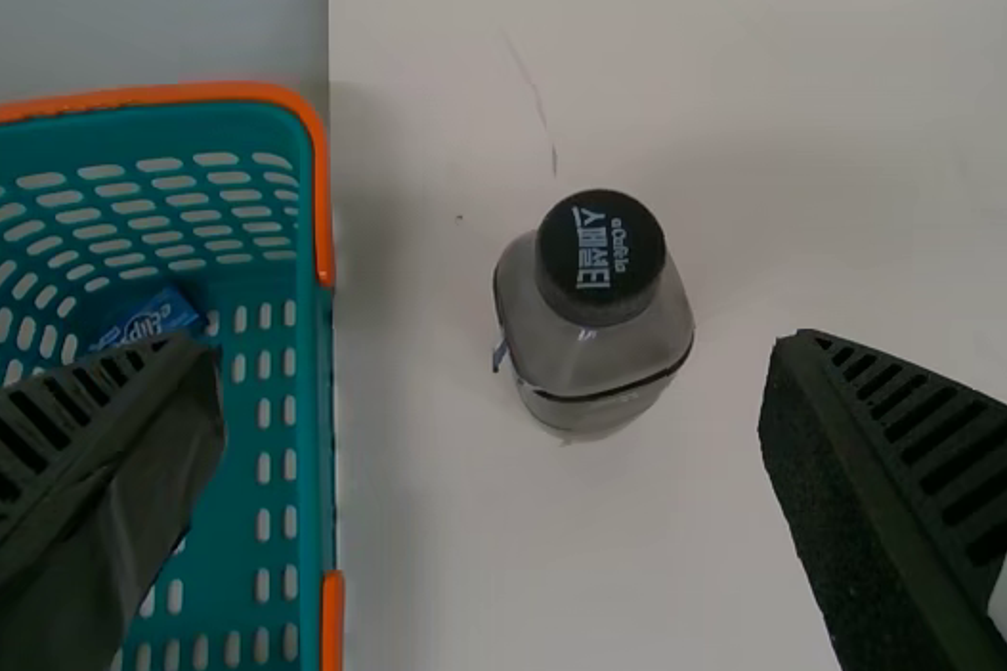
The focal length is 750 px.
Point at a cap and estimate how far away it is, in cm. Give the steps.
Position in the image: (602, 249)
Opposite edges: (600, 190), (600, 325)
Size in the image = 325 - 190 = 135 px
Real size ≈ 4.0 cm
Depth = focal length · real size / size in the image = 750 · 4.0 / 135 = 22.2 cm
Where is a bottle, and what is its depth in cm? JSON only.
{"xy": [589, 293], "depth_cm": 21.2}
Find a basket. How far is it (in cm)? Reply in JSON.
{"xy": [75, 203], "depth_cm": 44.6}
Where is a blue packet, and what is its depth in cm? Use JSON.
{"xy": [165, 312], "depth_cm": 51.6}
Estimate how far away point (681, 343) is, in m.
0.25
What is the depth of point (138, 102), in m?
0.39
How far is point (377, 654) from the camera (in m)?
0.33
